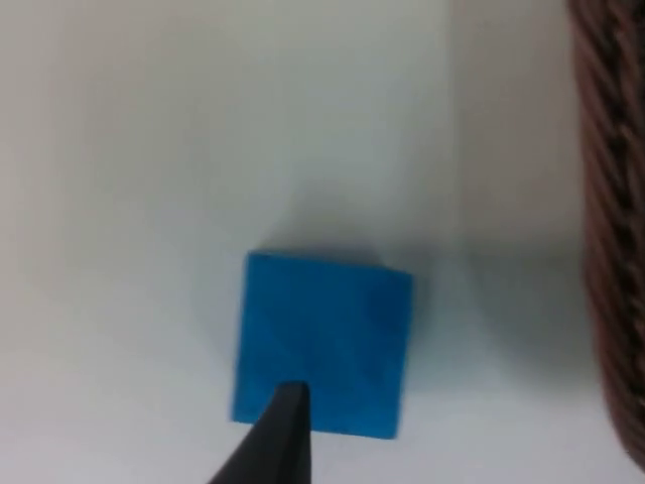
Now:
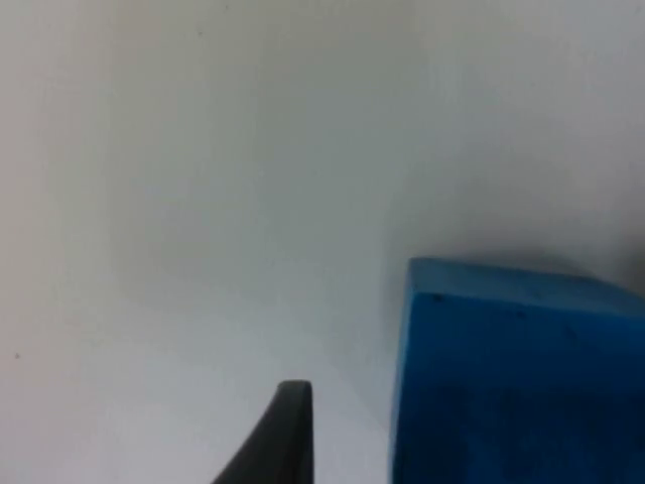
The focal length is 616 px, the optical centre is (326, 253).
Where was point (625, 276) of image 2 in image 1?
[400, 260]
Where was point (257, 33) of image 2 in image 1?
[149, 77]
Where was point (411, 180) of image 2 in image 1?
[259, 189]
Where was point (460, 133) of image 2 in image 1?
[293, 158]
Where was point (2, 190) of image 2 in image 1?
out of view
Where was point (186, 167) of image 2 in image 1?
[89, 171]
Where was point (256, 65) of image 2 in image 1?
[147, 99]
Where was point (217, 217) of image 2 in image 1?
[111, 209]
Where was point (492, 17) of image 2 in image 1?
[315, 82]
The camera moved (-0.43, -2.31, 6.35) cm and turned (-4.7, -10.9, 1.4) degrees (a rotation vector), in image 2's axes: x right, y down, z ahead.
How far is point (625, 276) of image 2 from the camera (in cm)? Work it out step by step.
Same point in image 1: (400, 260)
Lens distortion: small
With the camera's turn undone = (400, 260) rotated by (4.7, 10.9, -1.4) degrees = (523, 205)
Parallax in x = 523 − 625 = -102 px
Pixels from centre = 523 − 326 = 197 px
Depth = (focal length × move right − pixels from centre × move ahead) ÷ parallax = (616 × (-0.43) − 197 × 6.35) ÷ (-102) = (-264.88 − 1250.95) ÷ (-102) = -1515.83 ÷ (-102) = 14.9 cm
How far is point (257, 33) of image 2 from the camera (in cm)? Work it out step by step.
Same point in image 1: (149, 77)
Lens distortion: small
With the camera's turn undone = (149, 77) rotated by (4.7, 10.9, -1.4) degrees = (263, 31)
Parallax in x = 263 − 257 = 6 px, too small to triangulate
Depth by eye ≈ 16.2 cm
